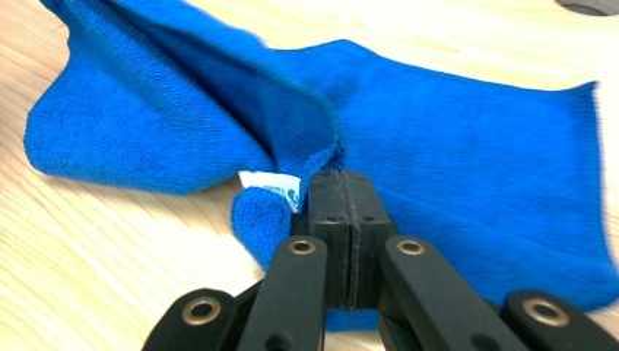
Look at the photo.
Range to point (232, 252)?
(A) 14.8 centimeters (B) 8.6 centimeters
(A)
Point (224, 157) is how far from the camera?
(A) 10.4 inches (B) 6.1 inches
(B)
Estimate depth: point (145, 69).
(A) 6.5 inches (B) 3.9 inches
(A)
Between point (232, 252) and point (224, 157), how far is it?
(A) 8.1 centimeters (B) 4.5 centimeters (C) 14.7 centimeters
(B)
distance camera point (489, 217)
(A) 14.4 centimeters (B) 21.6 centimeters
(A)
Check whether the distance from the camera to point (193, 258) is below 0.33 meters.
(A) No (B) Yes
(B)
